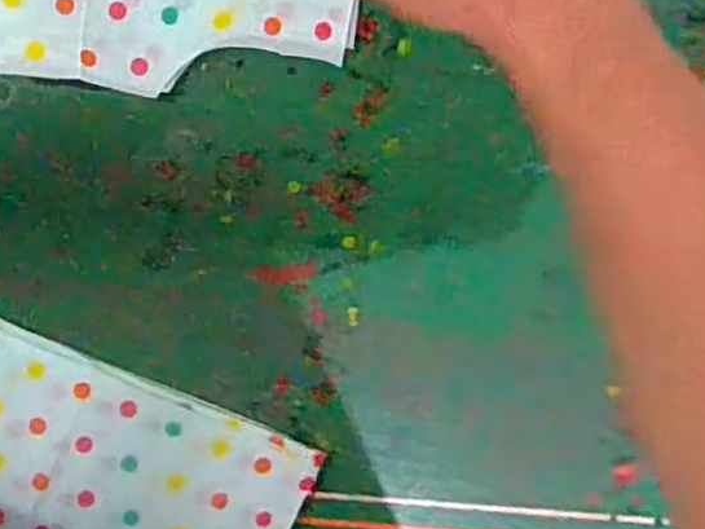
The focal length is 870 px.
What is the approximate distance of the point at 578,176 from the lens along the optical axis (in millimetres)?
394

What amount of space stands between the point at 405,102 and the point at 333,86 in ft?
0.144

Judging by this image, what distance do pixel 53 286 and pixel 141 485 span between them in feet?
0.417

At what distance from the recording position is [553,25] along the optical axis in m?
0.379

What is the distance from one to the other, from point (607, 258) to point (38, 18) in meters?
0.291

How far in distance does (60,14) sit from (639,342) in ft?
1.014

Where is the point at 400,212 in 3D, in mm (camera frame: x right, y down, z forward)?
(25, -30, 522)

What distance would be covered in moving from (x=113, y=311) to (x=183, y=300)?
4.0 cm

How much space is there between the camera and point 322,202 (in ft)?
1.649

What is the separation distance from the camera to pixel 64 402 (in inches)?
18.17

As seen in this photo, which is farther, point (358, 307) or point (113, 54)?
point (358, 307)

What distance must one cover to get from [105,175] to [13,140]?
53 millimetres

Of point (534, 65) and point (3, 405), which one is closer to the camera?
point (534, 65)

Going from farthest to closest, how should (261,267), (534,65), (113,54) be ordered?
(261,267), (113,54), (534,65)

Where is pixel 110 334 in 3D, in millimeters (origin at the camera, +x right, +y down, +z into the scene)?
(-132, 40, 465)

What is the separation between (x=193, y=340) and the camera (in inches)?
19.06

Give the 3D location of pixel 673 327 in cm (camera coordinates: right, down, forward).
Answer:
(12.1, 2.4, 38.7)

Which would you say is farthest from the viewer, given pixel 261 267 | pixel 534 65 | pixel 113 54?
pixel 261 267

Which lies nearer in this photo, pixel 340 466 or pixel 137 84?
pixel 137 84

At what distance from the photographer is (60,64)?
424mm

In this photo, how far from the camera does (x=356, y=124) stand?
499mm

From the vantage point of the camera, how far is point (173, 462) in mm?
491

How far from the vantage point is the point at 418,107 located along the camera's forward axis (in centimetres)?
50.9
